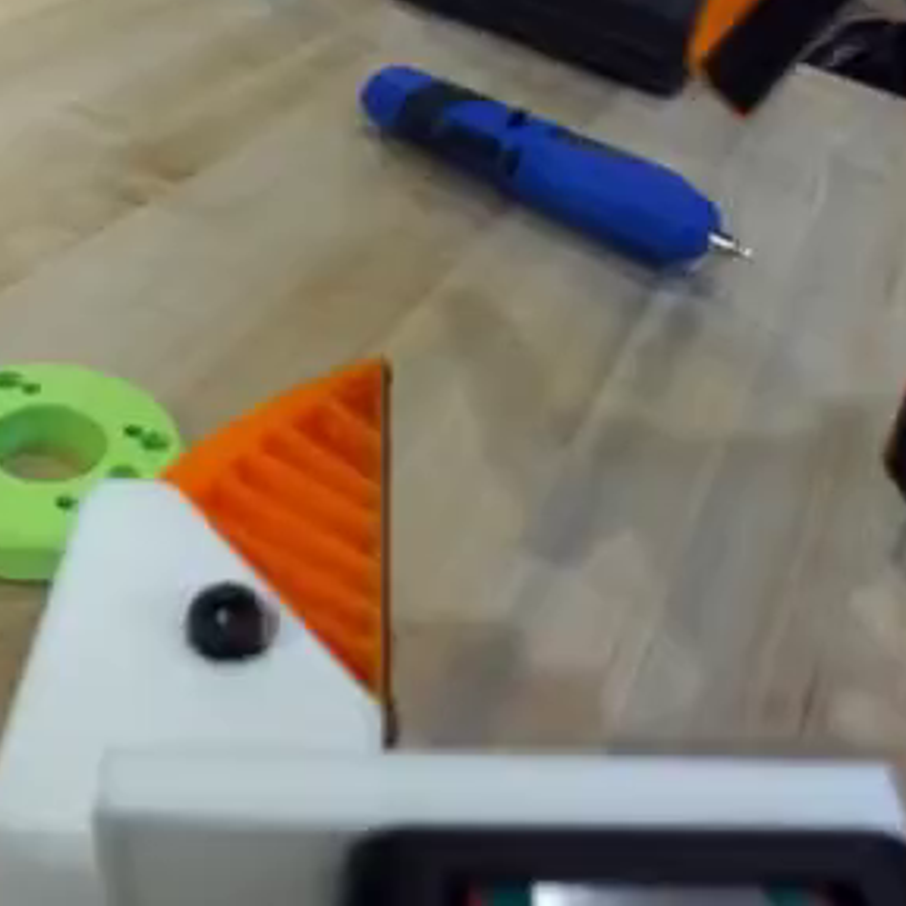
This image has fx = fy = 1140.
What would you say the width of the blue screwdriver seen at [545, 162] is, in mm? 45 mm.
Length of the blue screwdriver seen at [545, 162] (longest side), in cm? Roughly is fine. 22 cm.
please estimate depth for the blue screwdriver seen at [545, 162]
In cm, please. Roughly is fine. 58 cm.
